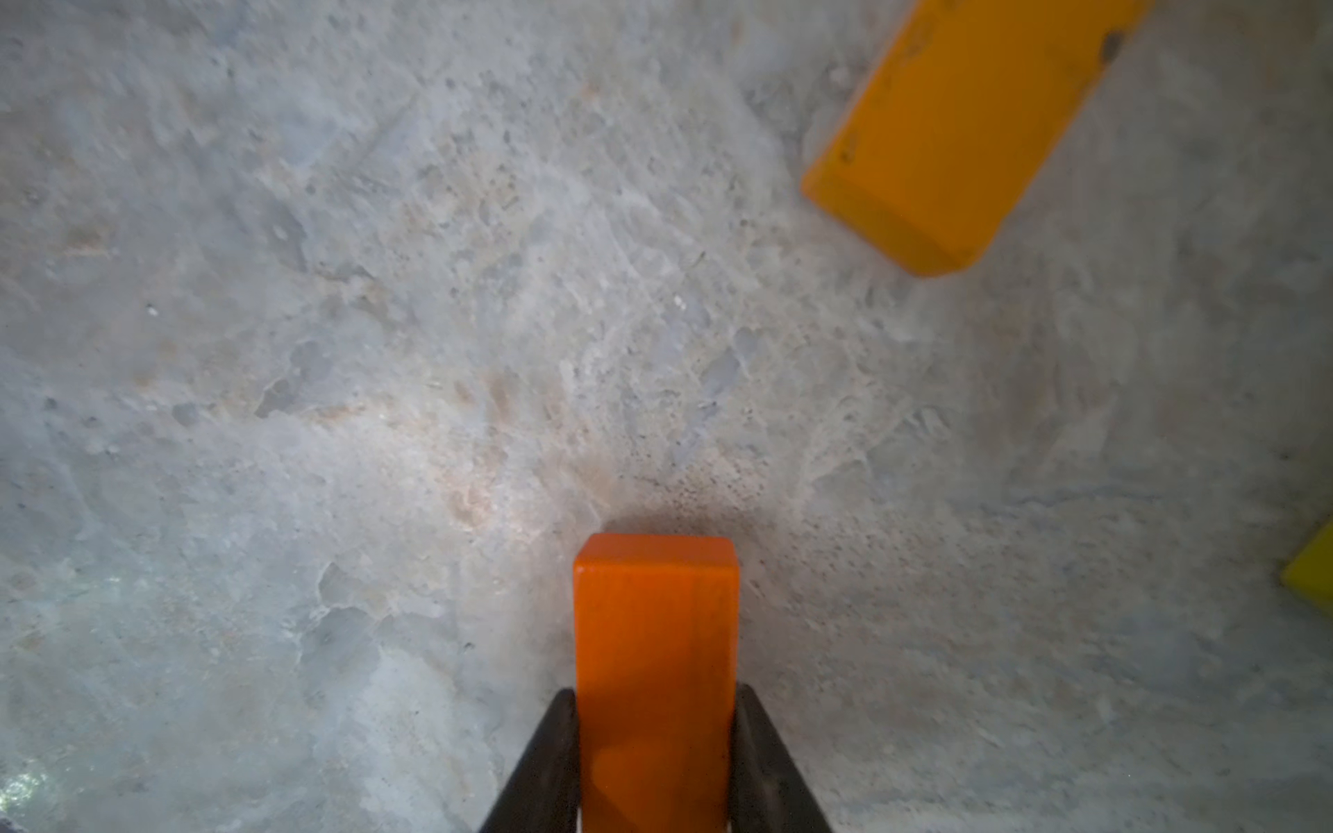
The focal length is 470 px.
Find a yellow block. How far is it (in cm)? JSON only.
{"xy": [979, 85], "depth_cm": 7.0}
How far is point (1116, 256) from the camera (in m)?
0.09
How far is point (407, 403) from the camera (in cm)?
9.6
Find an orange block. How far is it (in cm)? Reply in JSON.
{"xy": [655, 585], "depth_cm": 7.9}
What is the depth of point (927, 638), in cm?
10.1
